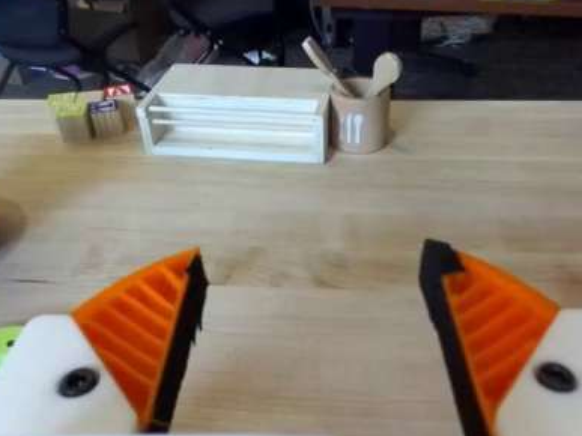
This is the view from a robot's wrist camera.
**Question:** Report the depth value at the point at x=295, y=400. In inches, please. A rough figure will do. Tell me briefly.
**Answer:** The point at x=295, y=400 has a depth from the camera of 13 in.

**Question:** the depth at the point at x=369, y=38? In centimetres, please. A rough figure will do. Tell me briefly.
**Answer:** Relative to the camera, the point at x=369, y=38 sits at a depth of 149 cm.

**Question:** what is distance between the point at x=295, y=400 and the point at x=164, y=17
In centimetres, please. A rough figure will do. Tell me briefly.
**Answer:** distance from the point at x=295, y=400 to the point at x=164, y=17 is roughly 300 cm

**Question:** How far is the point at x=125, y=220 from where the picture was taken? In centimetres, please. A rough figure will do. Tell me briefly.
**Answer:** The point at x=125, y=220 sits 49 cm from the camera.

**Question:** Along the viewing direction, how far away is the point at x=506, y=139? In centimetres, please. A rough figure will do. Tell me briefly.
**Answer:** Seen from the camera, the point at x=506, y=139 lies at a depth of 58 cm.

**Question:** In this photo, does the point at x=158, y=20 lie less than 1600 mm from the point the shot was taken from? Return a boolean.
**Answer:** false

